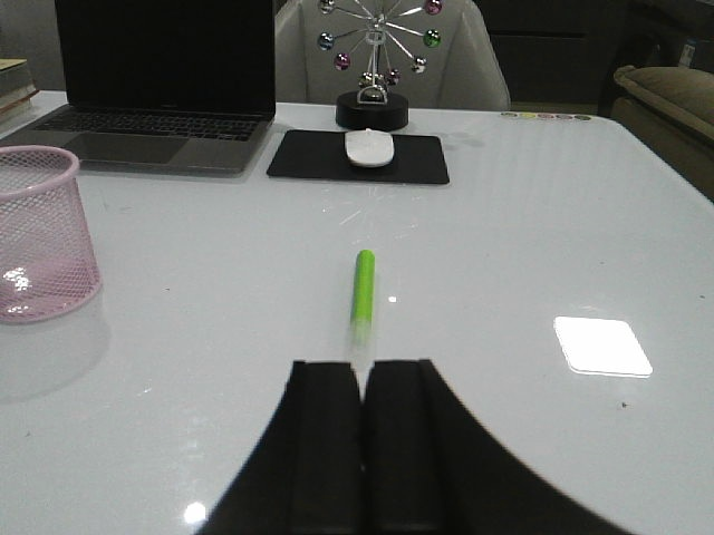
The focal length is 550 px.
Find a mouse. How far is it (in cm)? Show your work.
Location: (369, 148)
Endpoints: (345, 148), (394, 148)
Span in the image = 394 - 345 = 49 px
True span ≈ 5.8 cm
Distance = focal length × true span / span in the image = 550 × 5.8 / 49 = 65.1 cm
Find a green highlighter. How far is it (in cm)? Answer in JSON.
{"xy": [362, 293], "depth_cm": 40.8}
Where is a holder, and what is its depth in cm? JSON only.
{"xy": [42, 234], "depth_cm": 36.7}
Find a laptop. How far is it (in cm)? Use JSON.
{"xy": [164, 84], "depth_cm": 78.0}
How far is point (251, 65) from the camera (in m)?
0.76
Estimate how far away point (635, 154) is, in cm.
71.9
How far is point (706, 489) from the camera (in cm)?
28.9
